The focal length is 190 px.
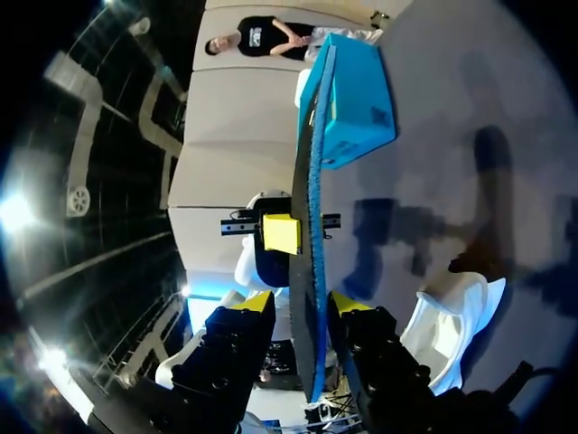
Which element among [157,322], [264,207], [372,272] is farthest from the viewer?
[157,322]

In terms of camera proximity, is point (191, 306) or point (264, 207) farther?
point (191, 306)

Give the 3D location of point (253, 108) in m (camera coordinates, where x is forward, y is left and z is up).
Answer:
(1.568, 0.468, 1.111)

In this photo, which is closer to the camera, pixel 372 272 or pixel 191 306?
pixel 372 272

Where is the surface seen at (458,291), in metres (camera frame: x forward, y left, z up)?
(0.121, -0.143, -0.063)

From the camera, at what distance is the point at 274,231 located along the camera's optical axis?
0.440 feet

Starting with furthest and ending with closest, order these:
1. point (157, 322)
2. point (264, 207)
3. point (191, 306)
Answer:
point (157, 322) > point (191, 306) > point (264, 207)

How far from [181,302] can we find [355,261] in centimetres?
699.9

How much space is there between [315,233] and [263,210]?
0.436ft

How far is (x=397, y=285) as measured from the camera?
1.086ft

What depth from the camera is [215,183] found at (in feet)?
5.057

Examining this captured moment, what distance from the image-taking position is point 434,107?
21.7 centimetres

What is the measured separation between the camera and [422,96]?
0.780ft

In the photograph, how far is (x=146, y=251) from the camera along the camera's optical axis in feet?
12.787

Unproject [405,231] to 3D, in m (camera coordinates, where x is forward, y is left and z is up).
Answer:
(0.324, -0.197, -0.016)

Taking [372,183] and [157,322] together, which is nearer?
[372,183]

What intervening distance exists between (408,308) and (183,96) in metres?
6.546

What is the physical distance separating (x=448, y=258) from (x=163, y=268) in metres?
6.409

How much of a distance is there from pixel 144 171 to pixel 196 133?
3577 mm

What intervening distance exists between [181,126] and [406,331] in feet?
21.541

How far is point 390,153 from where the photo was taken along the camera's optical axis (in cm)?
36.0

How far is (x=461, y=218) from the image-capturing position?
7.72 inches

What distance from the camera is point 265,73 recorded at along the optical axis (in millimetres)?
1431
